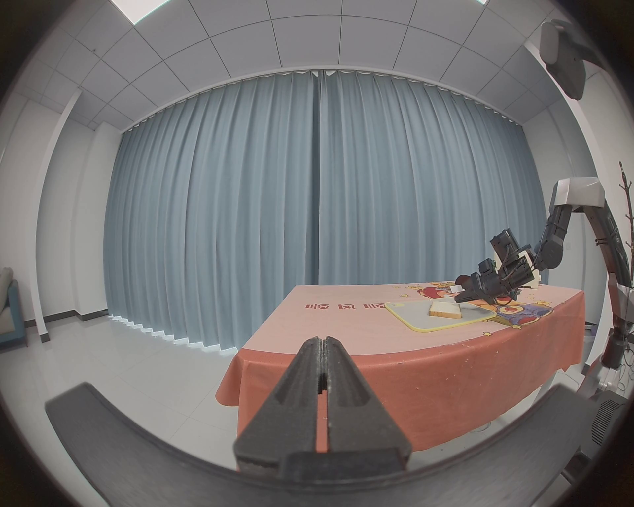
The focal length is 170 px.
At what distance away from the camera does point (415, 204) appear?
4.151ft

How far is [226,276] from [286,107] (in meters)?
1.63

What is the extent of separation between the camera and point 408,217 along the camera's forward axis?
127.0cm

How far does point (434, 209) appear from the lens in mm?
1264

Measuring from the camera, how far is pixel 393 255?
1270 millimetres

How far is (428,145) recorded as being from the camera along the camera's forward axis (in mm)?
1261

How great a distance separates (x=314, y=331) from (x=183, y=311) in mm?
1679

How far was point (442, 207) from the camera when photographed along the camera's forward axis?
4.142 feet

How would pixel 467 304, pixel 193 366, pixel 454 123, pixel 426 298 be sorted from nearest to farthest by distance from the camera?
pixel 467 304 → pixel 426 298 → pixel 193 366 → pixel 454 123

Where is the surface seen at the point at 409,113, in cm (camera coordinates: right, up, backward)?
(91.5, 138.0, -128.5)

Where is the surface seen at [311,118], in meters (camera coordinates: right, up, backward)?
(-0.050, 1.186, -1.289)

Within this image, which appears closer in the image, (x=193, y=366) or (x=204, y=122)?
(x=193, y=366)

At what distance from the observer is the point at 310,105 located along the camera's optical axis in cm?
129.1

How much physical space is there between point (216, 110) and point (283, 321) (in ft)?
7.10

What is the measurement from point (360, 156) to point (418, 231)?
30.49 inches

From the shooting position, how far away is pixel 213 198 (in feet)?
4.37

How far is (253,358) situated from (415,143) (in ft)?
6.05

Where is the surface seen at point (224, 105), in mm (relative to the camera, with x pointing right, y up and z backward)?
(-994, 1585, -1348)

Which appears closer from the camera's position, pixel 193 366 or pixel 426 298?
pixel 426 298

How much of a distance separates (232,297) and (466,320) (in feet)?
4.81

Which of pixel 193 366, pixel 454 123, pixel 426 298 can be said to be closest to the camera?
pixel 426 298

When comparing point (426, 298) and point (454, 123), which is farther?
point (454, 123)

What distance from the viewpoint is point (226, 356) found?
4.050 ft
